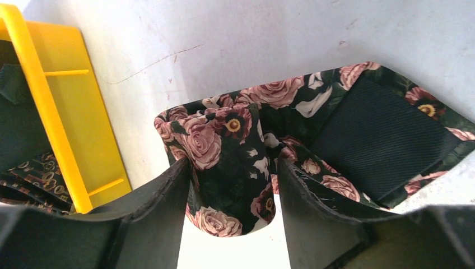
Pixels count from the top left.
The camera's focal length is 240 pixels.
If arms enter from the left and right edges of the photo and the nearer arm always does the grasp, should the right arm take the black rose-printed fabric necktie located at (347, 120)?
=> Yes
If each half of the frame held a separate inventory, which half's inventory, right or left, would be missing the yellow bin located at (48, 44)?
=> Right
